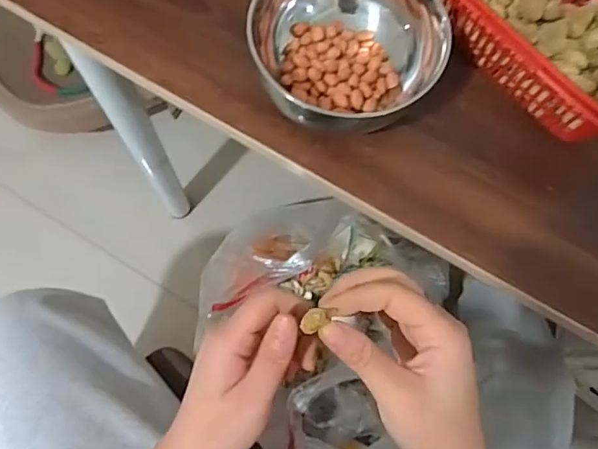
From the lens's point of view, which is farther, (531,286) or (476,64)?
(476,64)

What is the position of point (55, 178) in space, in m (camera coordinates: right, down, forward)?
(-0.567, -0.109, 1.087)

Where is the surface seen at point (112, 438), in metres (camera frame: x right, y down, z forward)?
(-0.180, 0.203, 0.463)

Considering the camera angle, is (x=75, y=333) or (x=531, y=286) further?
(x=75, y=333)

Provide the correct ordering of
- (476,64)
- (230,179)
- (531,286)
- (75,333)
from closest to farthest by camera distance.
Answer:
(531,286)
(476,64)
(75,333)
(230,179)

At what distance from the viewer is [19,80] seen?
966 millimetres

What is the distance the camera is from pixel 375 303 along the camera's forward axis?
0.912ft

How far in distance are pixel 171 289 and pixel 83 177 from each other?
349 mm

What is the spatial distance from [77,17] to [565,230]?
39.3 centimetres

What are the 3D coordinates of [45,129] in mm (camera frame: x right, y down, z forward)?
(-553, -207, 1013)

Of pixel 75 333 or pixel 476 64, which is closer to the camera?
pixel 476 64

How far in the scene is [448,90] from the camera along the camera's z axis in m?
0.371

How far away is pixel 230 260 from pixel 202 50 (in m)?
0.290

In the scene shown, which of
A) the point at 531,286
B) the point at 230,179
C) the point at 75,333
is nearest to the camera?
the point at 531,286

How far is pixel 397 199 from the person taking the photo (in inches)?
13.58

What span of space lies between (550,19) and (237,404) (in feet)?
1.150

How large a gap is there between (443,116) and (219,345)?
0.761ft

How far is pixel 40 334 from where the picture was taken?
1.673 ft

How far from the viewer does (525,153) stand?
35.6cm

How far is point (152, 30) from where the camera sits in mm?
372

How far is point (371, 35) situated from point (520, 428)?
453mm

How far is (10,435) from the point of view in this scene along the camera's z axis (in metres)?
0.450

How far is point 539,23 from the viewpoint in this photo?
0.371 meters
